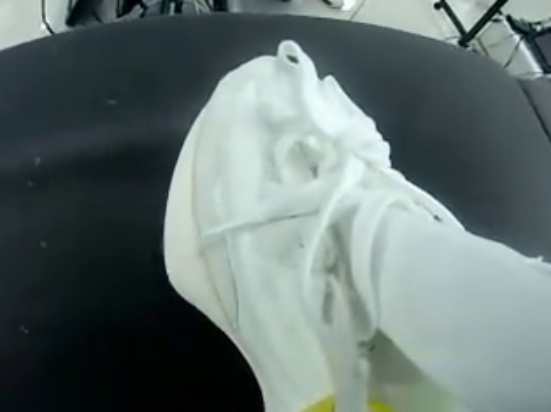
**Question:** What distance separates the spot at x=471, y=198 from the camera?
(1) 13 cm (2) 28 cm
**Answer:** 2

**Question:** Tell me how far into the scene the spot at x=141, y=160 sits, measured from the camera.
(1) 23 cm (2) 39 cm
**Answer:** 1

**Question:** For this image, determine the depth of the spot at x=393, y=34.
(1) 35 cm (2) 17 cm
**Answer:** 1

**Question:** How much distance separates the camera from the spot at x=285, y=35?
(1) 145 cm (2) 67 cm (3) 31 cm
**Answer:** 3

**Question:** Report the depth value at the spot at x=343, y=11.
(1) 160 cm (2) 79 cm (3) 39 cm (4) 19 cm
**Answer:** 1

